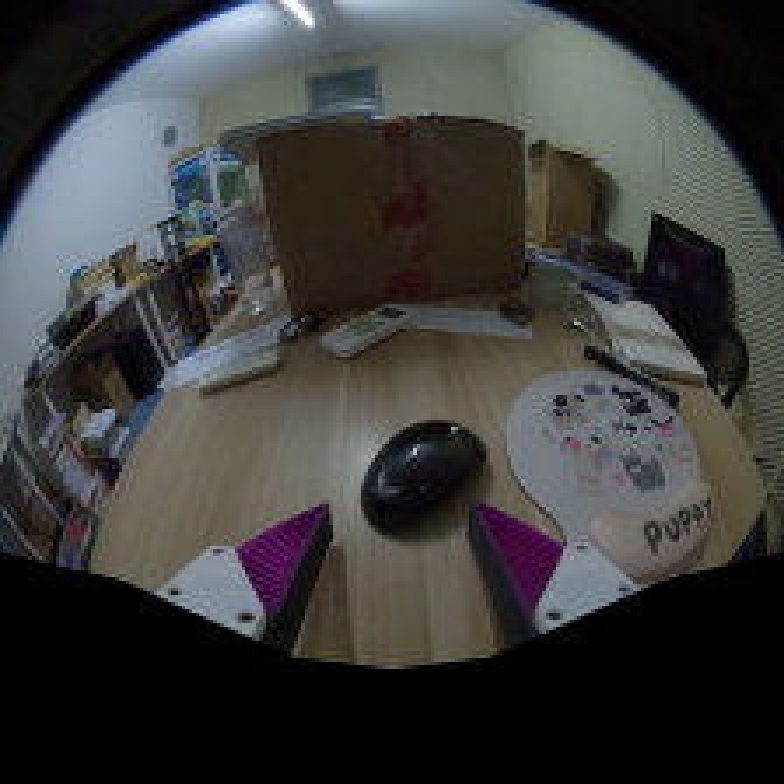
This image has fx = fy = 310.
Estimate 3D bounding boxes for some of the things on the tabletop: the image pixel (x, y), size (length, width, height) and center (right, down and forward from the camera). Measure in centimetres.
black computer mouse: [425, 463], [9.6, 5.7, 3.0], [2.1, 6.1, 21.4] cm

